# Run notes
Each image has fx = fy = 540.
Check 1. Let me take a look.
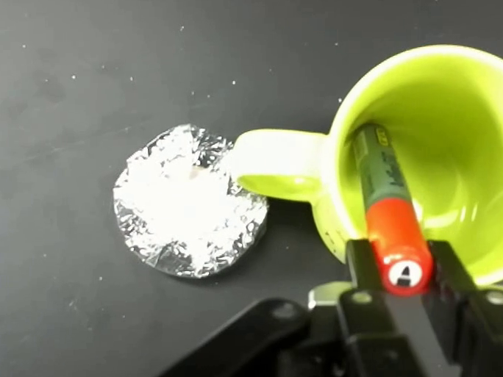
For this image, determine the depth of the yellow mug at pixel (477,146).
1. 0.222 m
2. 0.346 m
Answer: 1.
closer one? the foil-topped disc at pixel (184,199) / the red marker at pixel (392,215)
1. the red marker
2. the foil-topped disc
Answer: 1.
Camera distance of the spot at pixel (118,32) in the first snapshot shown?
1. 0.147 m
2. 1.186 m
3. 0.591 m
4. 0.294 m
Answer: 4.
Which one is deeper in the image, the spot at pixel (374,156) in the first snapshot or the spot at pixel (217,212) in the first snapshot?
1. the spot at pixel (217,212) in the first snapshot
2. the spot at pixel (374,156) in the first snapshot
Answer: 1.
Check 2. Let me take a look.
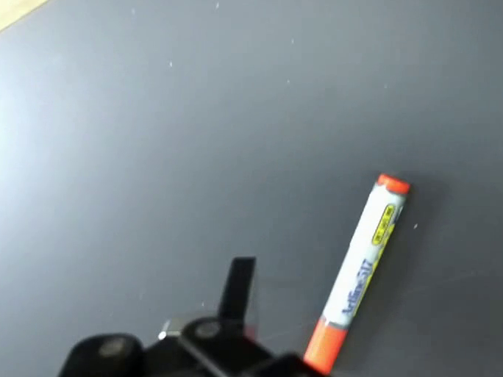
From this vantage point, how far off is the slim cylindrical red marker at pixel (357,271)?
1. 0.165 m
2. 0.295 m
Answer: 2.
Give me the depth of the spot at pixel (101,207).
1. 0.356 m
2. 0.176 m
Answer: 1.
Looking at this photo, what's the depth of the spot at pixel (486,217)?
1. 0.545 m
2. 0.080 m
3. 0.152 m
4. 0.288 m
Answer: 4.
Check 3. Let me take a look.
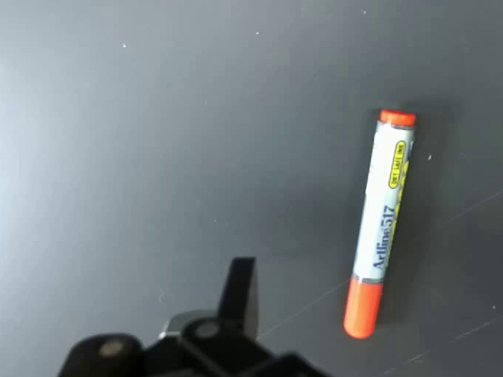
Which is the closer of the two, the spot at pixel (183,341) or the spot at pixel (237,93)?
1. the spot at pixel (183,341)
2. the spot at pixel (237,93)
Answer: 1.
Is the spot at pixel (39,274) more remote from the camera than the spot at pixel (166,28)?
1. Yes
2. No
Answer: 1.
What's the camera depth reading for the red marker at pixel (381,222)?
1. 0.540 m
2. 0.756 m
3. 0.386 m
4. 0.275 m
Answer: 4.
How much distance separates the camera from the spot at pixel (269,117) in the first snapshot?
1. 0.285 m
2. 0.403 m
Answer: 1.
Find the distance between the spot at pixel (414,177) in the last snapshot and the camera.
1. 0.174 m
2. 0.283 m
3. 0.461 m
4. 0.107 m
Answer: 2.
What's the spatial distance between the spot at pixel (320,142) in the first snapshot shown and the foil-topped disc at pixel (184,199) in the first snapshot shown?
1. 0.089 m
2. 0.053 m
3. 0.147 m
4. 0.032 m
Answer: 1.
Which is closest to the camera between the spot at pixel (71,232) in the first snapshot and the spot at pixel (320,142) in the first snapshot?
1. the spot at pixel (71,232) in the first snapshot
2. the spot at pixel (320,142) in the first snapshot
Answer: 2.
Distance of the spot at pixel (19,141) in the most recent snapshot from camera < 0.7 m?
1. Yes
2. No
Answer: 1.
